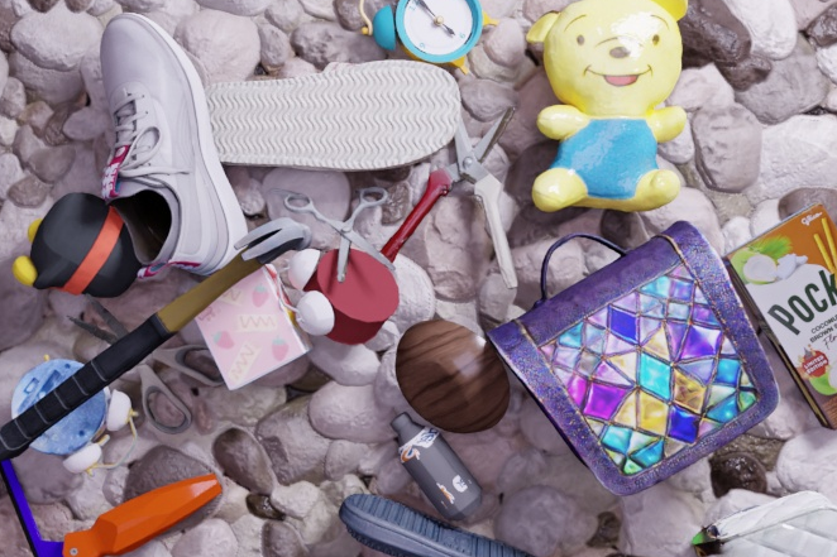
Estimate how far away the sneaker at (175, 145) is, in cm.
107.0
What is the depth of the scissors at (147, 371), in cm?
110.1
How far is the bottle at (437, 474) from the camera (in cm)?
108.9
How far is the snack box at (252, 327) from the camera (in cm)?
108.2
